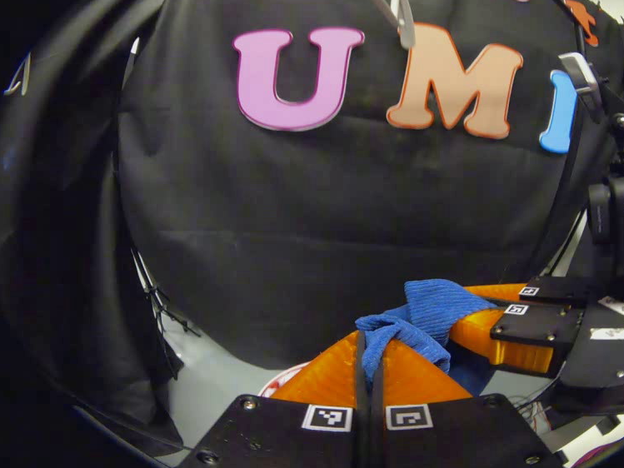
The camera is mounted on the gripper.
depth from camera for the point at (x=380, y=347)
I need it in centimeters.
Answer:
11.3
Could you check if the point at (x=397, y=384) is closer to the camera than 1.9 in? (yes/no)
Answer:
no
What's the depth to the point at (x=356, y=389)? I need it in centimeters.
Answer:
8.2
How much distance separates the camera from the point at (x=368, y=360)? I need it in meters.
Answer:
0.105
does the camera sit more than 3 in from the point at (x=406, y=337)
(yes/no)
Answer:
yes
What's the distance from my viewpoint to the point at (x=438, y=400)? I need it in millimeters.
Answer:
66
